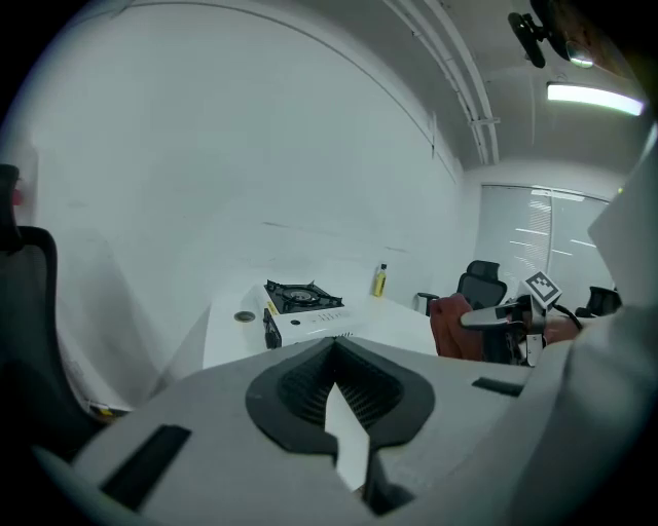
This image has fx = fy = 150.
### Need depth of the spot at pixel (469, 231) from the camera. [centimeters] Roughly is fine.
around 197 centimeters

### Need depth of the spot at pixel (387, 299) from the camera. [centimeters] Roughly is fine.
around 91 centimeters

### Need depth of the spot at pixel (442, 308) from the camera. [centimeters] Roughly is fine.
around 23 centimeters

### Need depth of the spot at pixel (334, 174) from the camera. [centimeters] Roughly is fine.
around 66 centimeters

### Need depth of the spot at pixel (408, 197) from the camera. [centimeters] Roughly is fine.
around 102 centimeters

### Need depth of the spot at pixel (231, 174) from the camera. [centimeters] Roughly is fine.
around 44 centimeters

